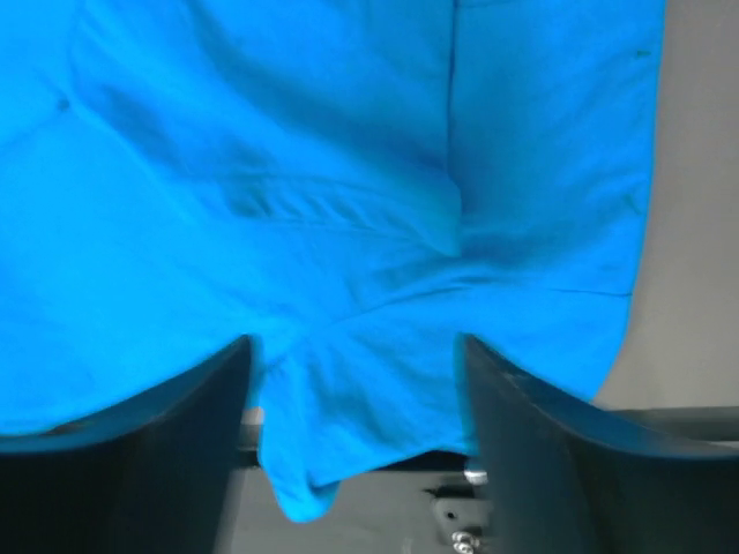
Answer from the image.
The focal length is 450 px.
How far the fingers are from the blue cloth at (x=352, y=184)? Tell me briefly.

Around 0.075m, I'd say.

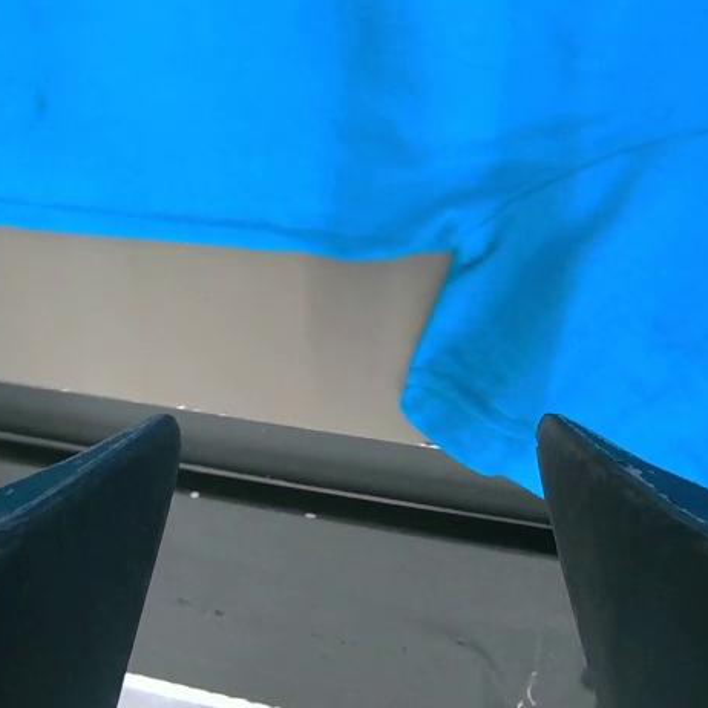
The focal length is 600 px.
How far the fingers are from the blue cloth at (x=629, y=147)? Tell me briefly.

Around 0.117m, I'd say.

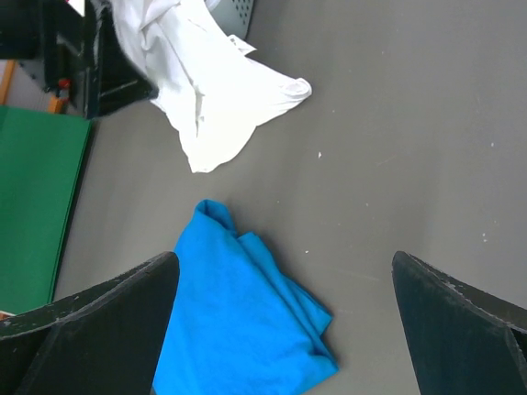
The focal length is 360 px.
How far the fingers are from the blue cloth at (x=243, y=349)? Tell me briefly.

Around 0.234m, I'd say.

